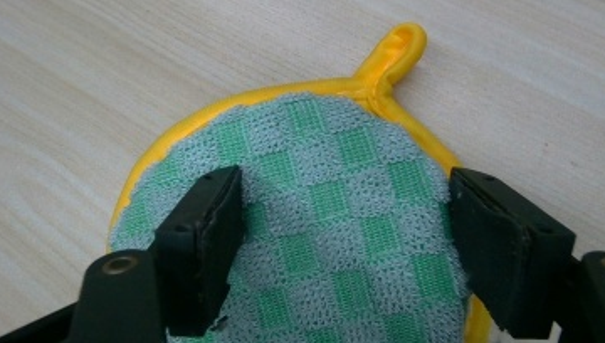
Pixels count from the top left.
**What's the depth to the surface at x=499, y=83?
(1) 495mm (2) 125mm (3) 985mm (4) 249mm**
2

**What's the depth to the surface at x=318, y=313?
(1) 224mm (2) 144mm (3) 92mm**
3

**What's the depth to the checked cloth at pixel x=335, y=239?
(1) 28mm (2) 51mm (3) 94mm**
3

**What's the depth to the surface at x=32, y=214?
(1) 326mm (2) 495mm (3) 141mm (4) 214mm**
3

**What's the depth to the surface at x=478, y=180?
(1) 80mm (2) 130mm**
1

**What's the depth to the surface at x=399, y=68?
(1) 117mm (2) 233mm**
1

